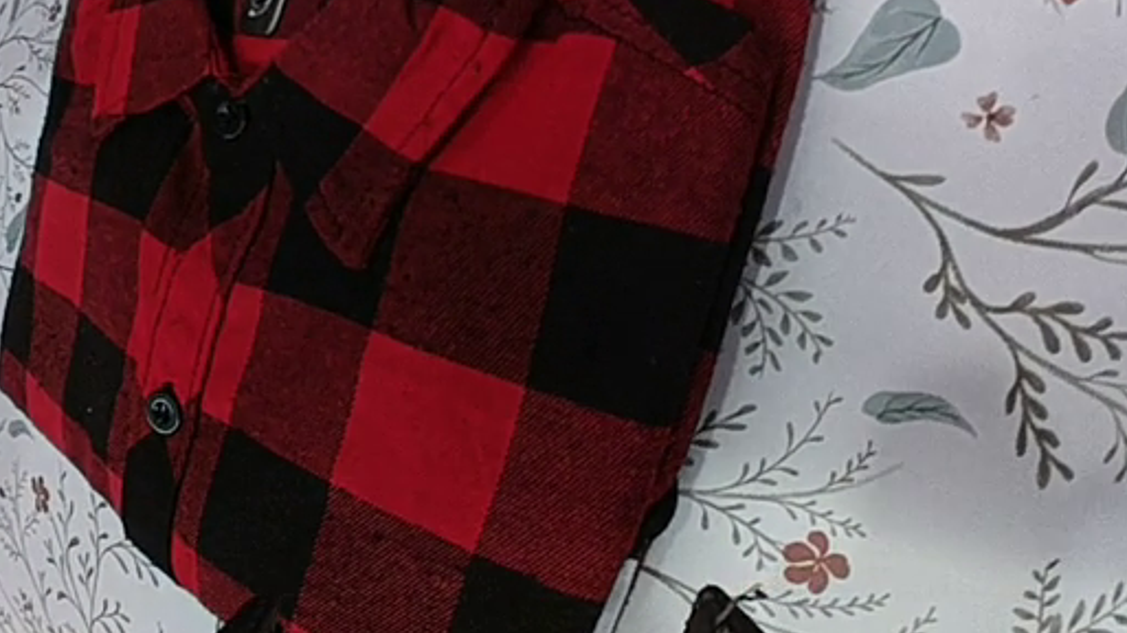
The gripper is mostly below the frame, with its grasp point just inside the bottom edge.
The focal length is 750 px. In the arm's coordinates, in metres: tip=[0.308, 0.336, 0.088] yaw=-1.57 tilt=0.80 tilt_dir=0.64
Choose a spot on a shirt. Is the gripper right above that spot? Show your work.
Shirt: at (418, 108)
Where the gripper would land: (621, 549)
Error right in the image ≈ -0.040 m
Error up in the image ≈ 0.094 m
Image right, in the arm's axes = (cos(yaw), sin(yaw)) = (cos(-1.57), sin(-1.57)) = (0.001, -1.000)
Image up, in the arm's axes = (-sin(yaw), cos(yaw)) = (1.000, 0.001)
Move = error right · image right + error up · image up = -0.040 · (0.001, -1.000) + 0.094 · (1.000, 0.001) = (0.094, 0.040) m
Goal = tip + move = (0.308, 0.336) + (0.094, 0.040) = (0.402, 0.376) m
Length of the move = √(0.094² + 0.040²) = 0.102 m
Lined up (within 0.02 m)? 0.102 ≥ 0.02, so no
